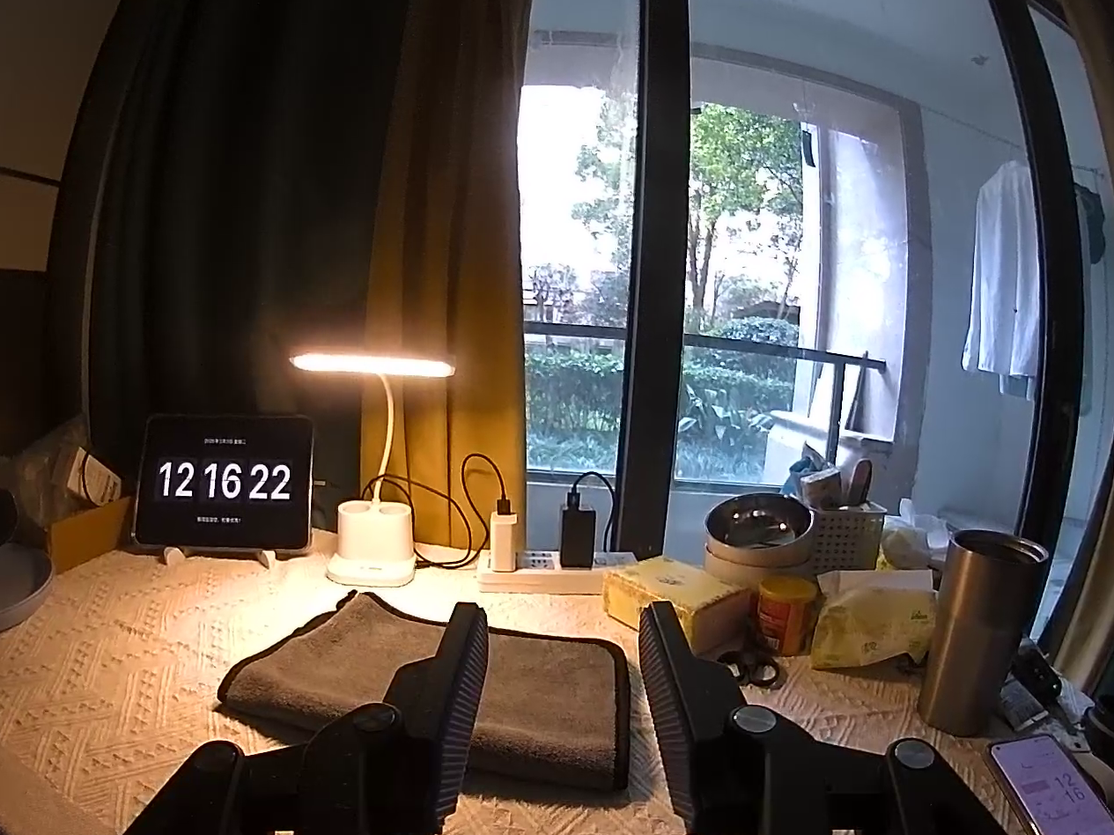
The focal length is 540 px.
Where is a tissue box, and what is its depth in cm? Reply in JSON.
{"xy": [713, 610], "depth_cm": 47.1}
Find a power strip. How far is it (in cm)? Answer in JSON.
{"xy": [537, 571], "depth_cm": 60.4}
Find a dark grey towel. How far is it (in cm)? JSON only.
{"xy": [552, 718], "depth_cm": 35.9}
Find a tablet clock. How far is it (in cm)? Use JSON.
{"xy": [219, 479], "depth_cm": 59.5}
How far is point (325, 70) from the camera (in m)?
0.535
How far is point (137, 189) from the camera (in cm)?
52.8
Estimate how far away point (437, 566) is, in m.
0.654
